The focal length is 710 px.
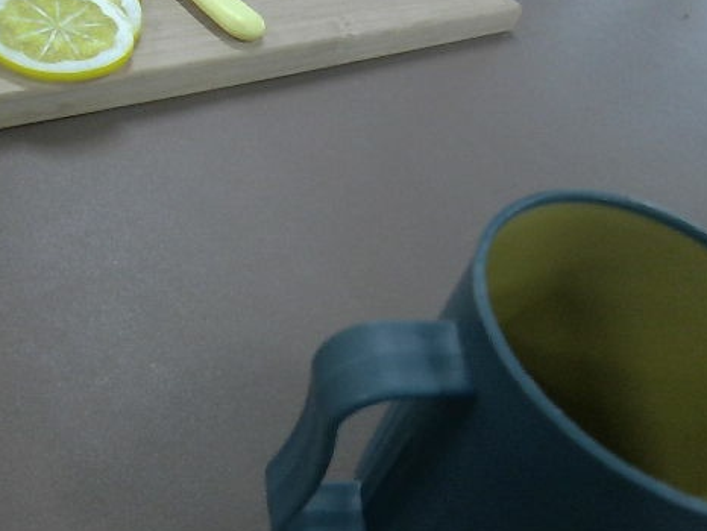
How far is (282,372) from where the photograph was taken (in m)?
0.228

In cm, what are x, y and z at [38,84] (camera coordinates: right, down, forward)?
(-11.9, -6.9, 26.2)

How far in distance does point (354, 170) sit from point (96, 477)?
175mm

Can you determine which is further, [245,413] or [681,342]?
[245,413]

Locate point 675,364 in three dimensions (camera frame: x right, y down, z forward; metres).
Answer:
(0.082, 0.026, 0.186)

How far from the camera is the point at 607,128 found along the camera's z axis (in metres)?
0.407

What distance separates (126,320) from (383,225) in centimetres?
11.5

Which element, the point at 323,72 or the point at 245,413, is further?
the point at 323,72

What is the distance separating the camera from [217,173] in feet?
0.932

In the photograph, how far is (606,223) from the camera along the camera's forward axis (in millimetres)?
175

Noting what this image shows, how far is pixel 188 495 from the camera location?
190 millimetres

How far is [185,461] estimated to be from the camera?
19.6 cm

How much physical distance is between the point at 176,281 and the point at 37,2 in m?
0.138

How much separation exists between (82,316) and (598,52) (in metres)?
0.387

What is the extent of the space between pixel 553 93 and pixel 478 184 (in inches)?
4.62

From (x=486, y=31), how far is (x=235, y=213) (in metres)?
0.242

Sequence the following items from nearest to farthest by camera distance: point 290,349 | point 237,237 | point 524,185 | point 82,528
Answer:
point 82,528
point 290,349
point 237,237
point 524,185

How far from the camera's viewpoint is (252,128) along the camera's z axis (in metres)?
0.311

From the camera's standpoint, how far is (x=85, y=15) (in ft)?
0.939

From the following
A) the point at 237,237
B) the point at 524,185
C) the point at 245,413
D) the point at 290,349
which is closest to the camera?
the point at 245,413

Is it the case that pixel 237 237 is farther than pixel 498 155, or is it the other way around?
pixel 498 155

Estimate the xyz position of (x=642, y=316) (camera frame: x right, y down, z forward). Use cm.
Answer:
(7.4, 1.3, 18.8)

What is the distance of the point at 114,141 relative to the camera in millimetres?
279
